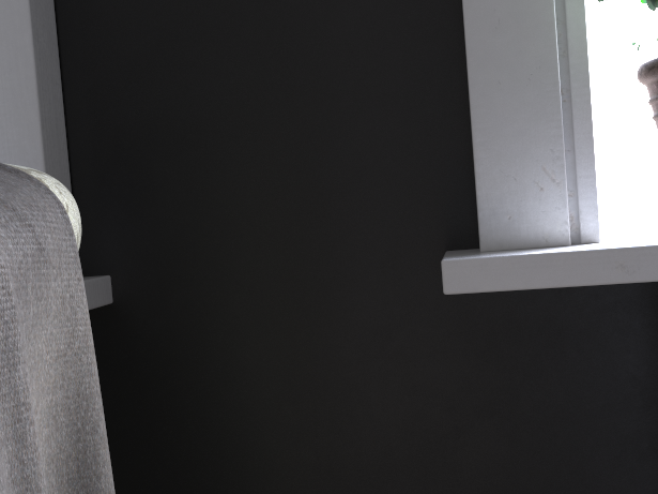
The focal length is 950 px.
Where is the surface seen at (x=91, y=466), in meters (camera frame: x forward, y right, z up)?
(1.18, -0.30, -0.28)

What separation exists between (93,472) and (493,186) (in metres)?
1.07

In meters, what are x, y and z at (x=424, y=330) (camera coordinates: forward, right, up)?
(2.12, 0.21, -0.19)

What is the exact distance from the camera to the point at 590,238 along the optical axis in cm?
195

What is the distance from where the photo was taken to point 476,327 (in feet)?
6.89

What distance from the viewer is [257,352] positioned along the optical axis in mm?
2175

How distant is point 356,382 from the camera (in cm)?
214

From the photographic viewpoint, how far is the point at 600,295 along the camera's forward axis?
2.06 meters

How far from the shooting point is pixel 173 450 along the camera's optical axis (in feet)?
7.27

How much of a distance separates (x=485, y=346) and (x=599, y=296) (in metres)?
0.27

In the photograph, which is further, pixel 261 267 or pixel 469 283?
pixel 261 267

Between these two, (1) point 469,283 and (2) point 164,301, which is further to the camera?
(2) point 164,301

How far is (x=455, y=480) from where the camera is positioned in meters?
2.12

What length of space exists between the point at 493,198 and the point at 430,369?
422mm

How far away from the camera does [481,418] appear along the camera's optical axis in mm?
2108

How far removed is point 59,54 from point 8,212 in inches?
48.6

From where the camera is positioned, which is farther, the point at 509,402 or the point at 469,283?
the point at 509,402

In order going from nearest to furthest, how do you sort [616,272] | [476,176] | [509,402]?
[616,272] → [476,176] → [509,402]

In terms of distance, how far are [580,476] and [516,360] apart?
0.29 m

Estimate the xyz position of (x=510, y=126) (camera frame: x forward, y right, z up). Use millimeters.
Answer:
(1930, 365, 241)

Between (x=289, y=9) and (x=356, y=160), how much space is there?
0.37 m

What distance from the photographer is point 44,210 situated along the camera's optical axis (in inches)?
45.6

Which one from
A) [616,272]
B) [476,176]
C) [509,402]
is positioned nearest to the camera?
[616,272]
